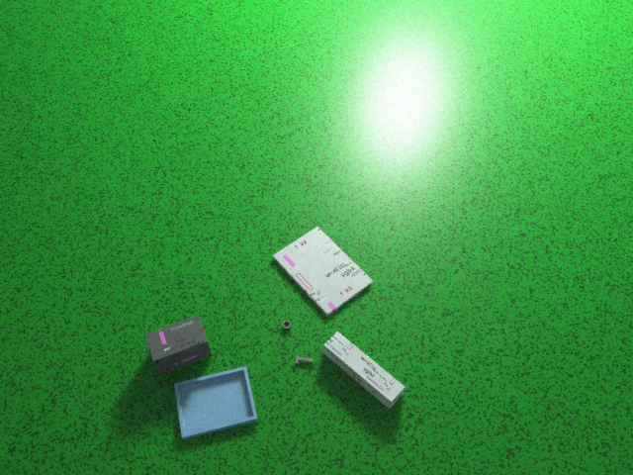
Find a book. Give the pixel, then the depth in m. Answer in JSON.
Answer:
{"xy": [322, 270], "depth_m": 1.474}

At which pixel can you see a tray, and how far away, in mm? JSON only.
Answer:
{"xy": [215, 403], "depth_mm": 1285}

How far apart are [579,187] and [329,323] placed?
80.5 centimetres

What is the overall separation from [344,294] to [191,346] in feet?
1.236

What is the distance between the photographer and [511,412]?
1.288m

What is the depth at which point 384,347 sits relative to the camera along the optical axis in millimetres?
1370

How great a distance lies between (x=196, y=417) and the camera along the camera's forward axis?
1267mm

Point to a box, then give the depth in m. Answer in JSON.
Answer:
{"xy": [178, 345], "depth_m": 1.284}

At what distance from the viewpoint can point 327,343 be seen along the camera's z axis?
133.0cm

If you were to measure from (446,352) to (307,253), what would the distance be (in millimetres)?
407

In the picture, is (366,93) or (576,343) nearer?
(576,343)

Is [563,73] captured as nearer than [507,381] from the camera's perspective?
No

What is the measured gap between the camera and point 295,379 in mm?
1322

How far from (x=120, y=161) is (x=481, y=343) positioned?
1067mm

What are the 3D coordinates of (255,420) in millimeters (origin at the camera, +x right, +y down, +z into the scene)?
(-126, 379, 1262)

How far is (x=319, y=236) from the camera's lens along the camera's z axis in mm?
1535

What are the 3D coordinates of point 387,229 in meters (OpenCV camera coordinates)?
(0.182, -0.022, 1.565)

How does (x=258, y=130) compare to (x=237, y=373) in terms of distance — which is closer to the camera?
(x=237, y=373)

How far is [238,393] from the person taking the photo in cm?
129.8

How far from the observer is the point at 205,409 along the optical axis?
50.27 inches
